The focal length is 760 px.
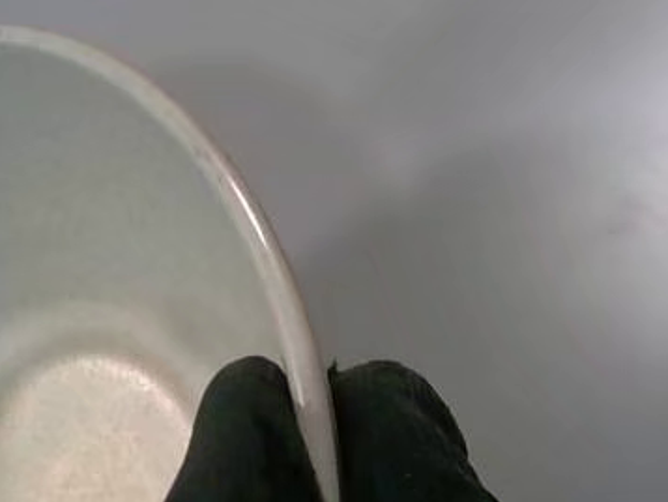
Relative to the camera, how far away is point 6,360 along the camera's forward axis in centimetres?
15.5

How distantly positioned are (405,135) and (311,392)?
0.134 m

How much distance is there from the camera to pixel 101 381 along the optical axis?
149 mm

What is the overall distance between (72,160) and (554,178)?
0.366 ft

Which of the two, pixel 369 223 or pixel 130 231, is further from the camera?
pixel 369 223

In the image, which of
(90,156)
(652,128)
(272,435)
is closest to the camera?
(272,435)

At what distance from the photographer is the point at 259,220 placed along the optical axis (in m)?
0.085

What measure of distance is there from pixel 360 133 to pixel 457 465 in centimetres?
15.0

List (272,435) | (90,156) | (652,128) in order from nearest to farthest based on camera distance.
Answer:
(272,435)
(90,156)
(652,128)

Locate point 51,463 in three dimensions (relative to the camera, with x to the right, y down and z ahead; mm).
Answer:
(-58, 44, 148)

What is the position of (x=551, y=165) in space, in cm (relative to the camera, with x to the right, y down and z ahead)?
(5.0, -1.9, 18.6)

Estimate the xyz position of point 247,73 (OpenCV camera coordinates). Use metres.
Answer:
(-0.027, -0.053, 0.234)

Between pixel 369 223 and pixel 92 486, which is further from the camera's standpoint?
pixel 369 223

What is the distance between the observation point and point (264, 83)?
23.0cm

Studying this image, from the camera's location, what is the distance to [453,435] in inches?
3.01

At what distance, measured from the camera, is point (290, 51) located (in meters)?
0.230

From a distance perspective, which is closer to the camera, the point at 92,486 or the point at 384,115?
the point at 92,486

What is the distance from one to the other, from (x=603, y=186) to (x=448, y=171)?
3.6 centimetres

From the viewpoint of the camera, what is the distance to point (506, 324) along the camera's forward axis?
0.176 m

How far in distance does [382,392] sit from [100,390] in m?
0.090

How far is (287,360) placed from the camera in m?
0.082

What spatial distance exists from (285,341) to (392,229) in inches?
4.56

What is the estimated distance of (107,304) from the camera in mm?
145
